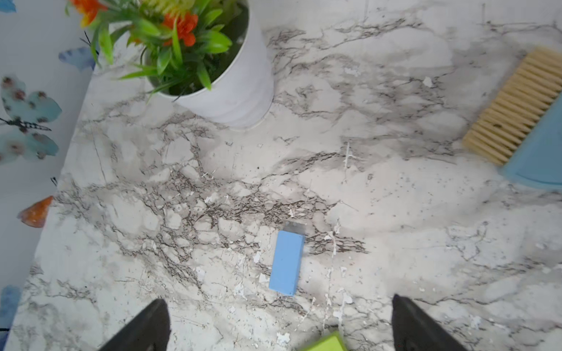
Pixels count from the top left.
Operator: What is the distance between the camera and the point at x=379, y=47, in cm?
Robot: approximately 30.0 cm
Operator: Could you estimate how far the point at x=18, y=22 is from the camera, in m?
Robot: approximately 0.395 m
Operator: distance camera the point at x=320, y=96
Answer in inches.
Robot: approximately 12.2 in
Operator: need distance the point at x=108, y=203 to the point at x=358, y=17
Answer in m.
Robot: approximately 0.450 m
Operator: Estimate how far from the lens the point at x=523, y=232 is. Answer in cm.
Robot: approximately 22.3 cm
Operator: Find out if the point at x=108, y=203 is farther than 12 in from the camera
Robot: yes
